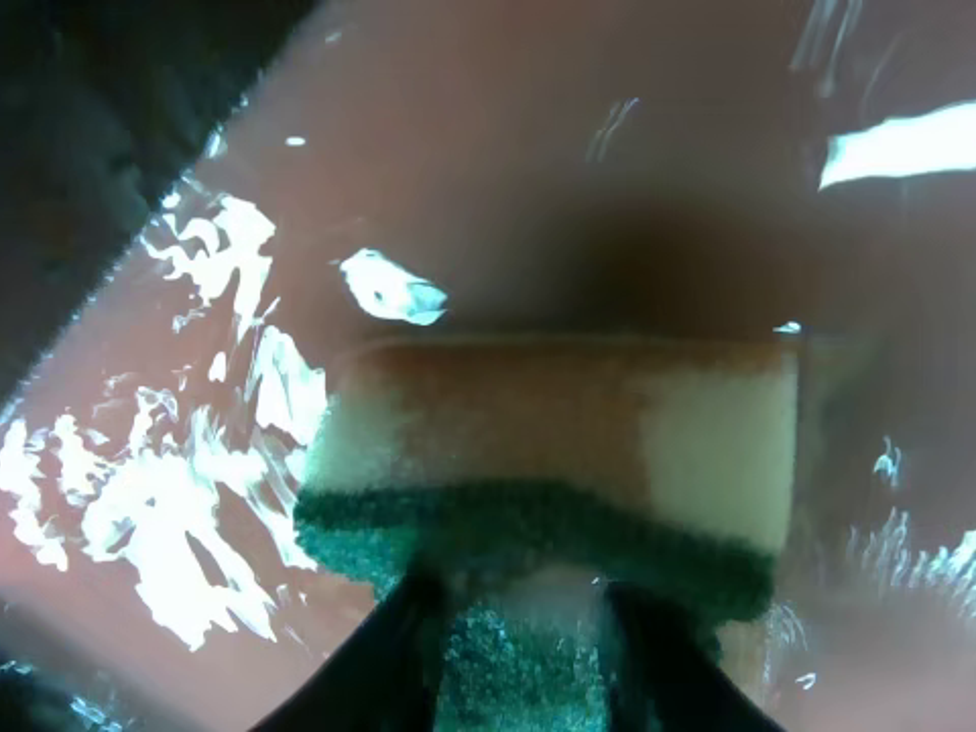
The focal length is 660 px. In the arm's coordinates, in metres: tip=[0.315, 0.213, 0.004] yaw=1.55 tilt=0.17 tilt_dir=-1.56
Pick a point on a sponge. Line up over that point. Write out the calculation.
Sponge: pixel (552, 478)
Where the gripper would land: (515, 601)
Offset right in the picture ≈ 0.005 m
Offset up in the picture ≈ 0.026 m
Picture right, in the arm's axes = (cos(yaw), sin(yaw)) = (cos(1.55), sin(1.55)) = (0.021, 1.000)
Picture up, in the arm's axes = (-sin(yaw), cos(yaw)) = (-1.000, 0.021)
Move = offset right · picture right + offset up · picture up = 0.005 · (0.021, 1.000) + 0.026 · (-1.000, 0.021) = (-0.026, 0.006) m
Target = tip + move = (0.315, 0.213) + (-0.026, 0.006) = (0.289, 0.219) m
Length of the move = √((-0.026)² + 0.006²) = 0.027 m
Lined up before moving (within 0.02 m)? 0.027 ≥ 0.02, so no
